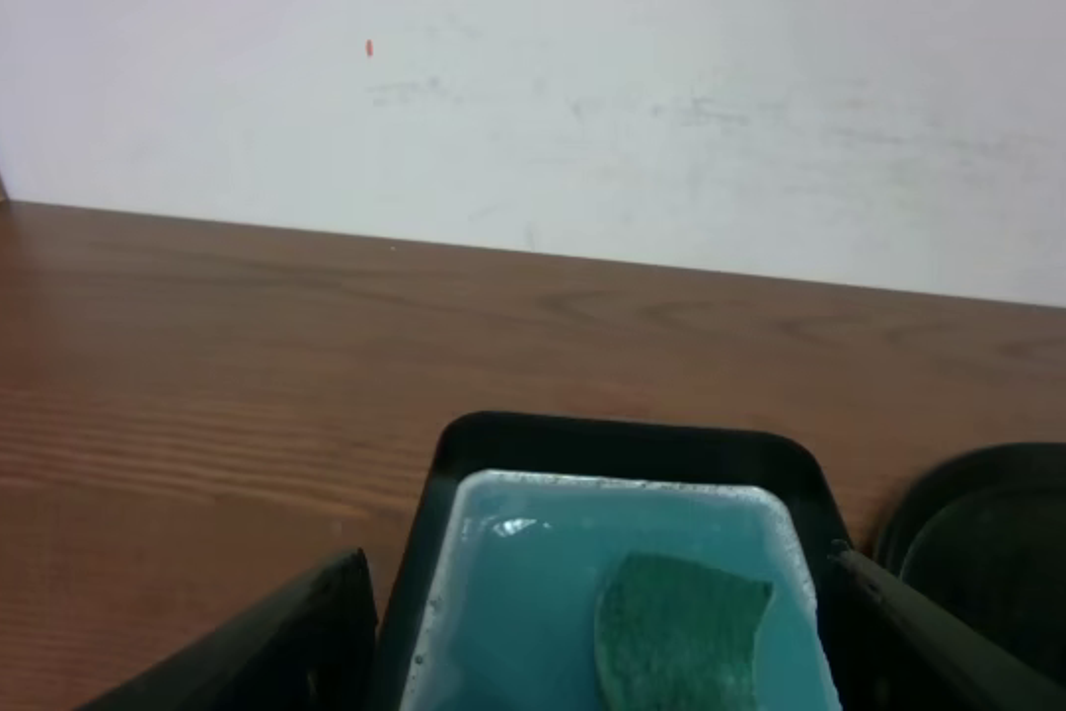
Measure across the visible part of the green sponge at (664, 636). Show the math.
True span ≈ 6.0 cm
Edges: (596, 626), (752, 650)
Span in pixels = sqrt((752 - 596)^2 + (650 - 626)^2) = 158 px
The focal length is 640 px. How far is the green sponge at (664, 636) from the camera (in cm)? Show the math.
Distance = focal length * true span / span in pixels = 640 * 6.0 / 158 = 24.3 cm
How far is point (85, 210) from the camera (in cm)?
59.7
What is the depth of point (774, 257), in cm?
61.1
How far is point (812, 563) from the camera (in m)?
0.300
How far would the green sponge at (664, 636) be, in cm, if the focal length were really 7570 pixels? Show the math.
Distance = focal length * true span / span in pixels = 7570 * 6.0 / 158 = 287.5 cm
